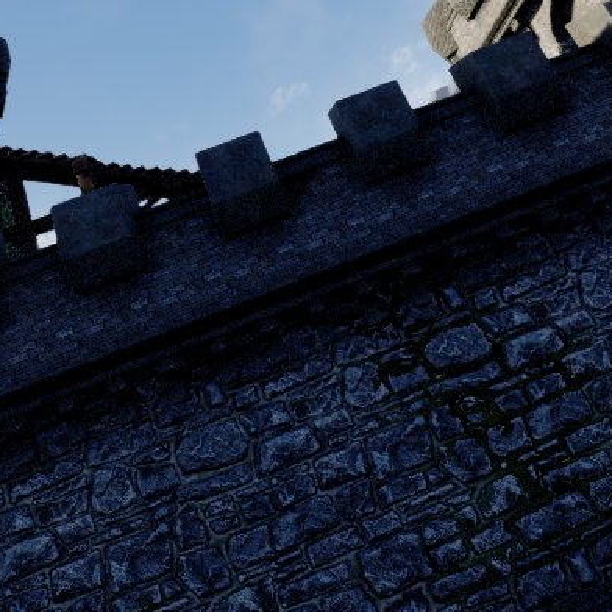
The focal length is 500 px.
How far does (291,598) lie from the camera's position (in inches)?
364

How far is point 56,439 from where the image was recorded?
9.98m

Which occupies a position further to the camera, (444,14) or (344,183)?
(444,14)

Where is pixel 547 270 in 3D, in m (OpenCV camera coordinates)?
(4.80, -0.74, 9.80)

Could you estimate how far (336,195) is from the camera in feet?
32.3

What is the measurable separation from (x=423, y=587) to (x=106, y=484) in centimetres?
590

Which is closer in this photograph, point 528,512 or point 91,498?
point 528,512

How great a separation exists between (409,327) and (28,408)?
24.0 ft

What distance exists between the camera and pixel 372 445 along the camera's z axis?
375 inches

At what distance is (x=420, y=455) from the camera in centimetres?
944

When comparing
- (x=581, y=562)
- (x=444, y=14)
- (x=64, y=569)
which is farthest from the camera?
(x=444, y=14)

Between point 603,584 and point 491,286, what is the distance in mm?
5273

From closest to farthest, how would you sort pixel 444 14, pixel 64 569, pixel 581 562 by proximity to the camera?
pixel 581 562 → pixel 64 569 → pixel 444 14

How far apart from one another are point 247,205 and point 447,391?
5.17 meters

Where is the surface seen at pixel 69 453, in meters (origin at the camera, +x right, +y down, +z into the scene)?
(-4.43, 2.69, 9.92)

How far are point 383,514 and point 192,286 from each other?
5.40 m

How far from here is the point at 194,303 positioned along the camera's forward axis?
9695 millimetres

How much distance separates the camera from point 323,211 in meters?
9.81

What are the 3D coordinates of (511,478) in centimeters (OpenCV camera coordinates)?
(367, 300, 926)

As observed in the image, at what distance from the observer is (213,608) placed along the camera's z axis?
9313mm

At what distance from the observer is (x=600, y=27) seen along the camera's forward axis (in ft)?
32.5

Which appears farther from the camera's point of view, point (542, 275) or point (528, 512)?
point (542, 275)

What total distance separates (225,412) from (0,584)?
190 inches
